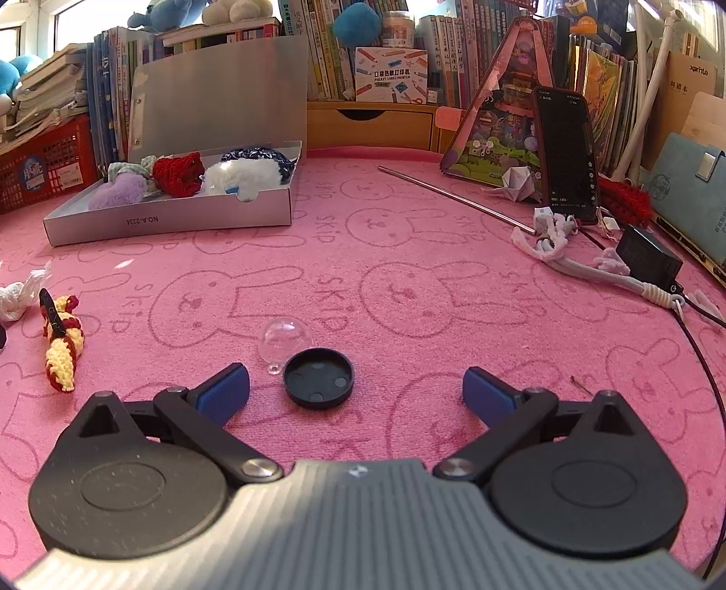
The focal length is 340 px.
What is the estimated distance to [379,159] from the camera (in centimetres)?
50.4

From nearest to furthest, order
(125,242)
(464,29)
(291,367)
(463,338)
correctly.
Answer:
(291,367) < (463,338) < (125,242) < (464,29)

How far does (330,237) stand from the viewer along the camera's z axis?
278mm

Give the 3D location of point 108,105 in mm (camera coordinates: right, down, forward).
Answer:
(-442, -323, 401)

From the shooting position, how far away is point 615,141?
1.546 feet

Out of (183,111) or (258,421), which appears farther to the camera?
(183,111)

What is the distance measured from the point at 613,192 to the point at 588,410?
0.41m

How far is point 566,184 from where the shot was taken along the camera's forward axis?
0.32m

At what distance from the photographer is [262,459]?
59 millimetres

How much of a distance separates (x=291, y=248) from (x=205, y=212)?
3.64 inches

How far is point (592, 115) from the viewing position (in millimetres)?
447

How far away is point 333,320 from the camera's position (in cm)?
19.3

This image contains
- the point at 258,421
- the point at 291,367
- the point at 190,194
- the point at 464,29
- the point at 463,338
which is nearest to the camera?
the point at 258,421

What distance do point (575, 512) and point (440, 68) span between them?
1.945 feet

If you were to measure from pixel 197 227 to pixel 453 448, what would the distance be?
0.27 metres

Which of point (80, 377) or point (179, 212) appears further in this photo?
point (179, 212)

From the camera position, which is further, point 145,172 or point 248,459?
point 145,172

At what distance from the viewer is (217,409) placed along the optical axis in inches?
4.03

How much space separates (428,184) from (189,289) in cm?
30.2

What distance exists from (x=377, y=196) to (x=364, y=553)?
0.35m

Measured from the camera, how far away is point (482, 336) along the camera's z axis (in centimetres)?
18.4

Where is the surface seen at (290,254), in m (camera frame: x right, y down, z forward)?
(-0.053, -0.026, 0.253)

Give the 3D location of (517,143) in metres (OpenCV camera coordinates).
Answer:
(0.208, -0.194, 0.384)
